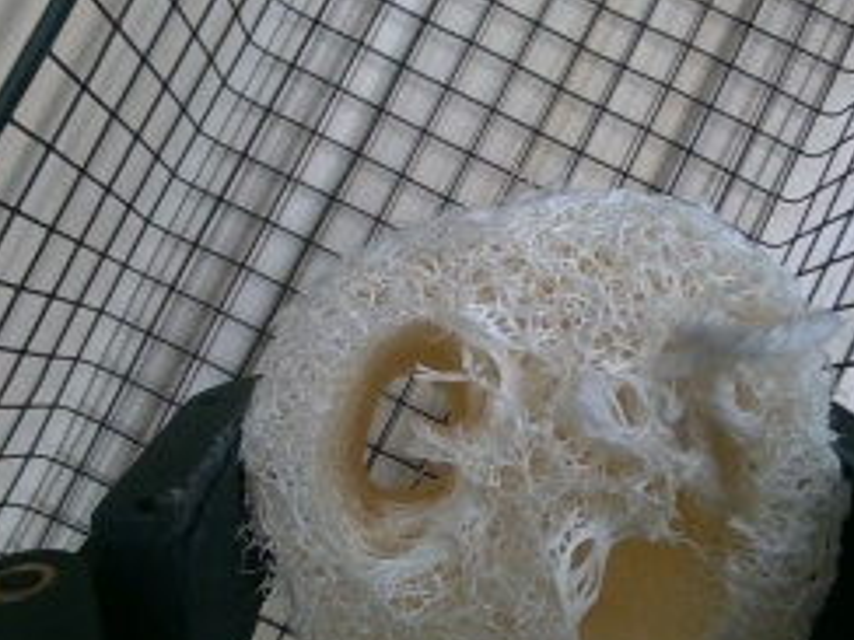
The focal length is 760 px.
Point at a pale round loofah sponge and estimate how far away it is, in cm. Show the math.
Location: (558, 599)
Endpoints: (254, 501), (830, 454)
Span in the image = sqrt((830 - 254)^2 + (501 - 454)^2) = 578 px
True span: about 5.8 cm
Distance = focal length * true span / span in the image = 760 * 5.8 / 578 = 7.6 cm
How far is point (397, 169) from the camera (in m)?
0.197
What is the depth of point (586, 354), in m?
0.072
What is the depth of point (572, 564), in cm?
7.3
